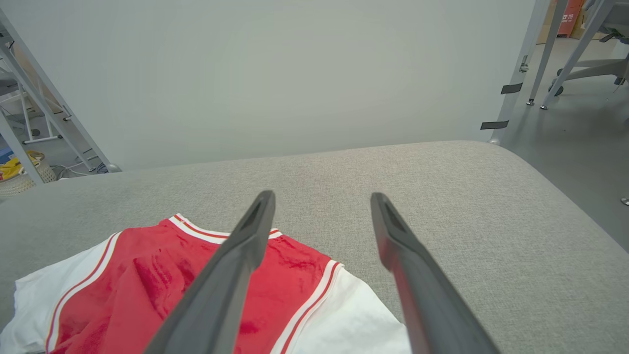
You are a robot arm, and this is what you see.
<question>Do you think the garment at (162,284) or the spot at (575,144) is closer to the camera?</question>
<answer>the garment at (162,284)</answer>
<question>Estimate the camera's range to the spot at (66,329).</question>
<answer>211 millimetres</answer>
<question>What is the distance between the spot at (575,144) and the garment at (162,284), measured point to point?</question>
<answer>1522 millimetres</answer>
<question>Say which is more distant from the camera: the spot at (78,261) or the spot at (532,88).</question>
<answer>the spot at (532,88)</answer>
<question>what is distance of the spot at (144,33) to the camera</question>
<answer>527 millimetres</answer>
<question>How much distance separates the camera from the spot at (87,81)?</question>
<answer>609 millimetres</answer>
